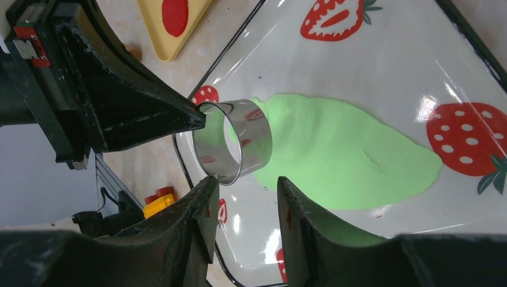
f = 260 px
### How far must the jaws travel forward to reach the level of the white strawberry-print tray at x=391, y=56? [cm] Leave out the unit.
9.1

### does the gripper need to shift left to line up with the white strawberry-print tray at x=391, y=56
No.

